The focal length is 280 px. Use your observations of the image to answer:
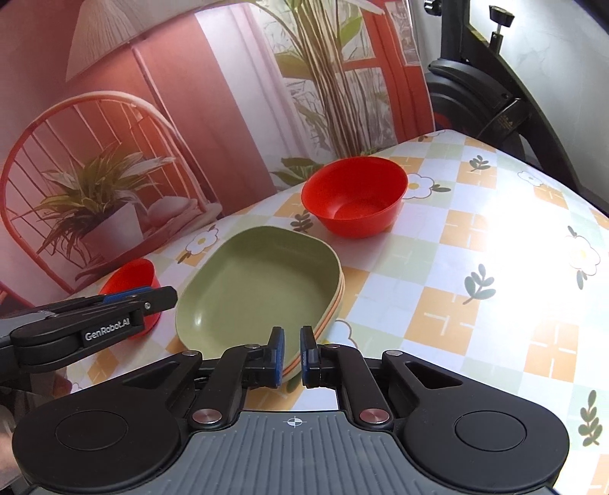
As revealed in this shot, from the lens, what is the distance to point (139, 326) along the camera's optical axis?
16.3 centimetres

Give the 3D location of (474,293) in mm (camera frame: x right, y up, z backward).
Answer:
(166, -25, -218)

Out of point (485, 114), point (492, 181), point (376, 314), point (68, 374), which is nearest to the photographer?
point (376, 314)

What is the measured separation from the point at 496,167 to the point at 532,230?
0.418ft

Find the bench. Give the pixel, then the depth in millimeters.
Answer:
(475, 266), 233 millimeters

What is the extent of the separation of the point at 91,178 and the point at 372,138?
1.826 feet

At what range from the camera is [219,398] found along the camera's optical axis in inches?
2.48

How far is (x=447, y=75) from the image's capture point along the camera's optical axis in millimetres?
481

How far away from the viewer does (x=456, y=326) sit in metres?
0.21

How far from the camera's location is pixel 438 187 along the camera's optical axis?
0.32 meters

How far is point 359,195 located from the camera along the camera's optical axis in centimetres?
34.5

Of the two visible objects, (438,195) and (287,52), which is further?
(287,52)

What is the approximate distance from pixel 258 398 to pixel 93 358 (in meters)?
0.28

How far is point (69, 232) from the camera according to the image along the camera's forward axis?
44.1 cm

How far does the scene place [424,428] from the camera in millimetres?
49

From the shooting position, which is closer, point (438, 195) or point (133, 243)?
point (438, 195)

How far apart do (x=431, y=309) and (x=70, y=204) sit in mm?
589

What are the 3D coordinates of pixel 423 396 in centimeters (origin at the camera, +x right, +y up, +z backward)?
(3.3, -3.3, -6.0)
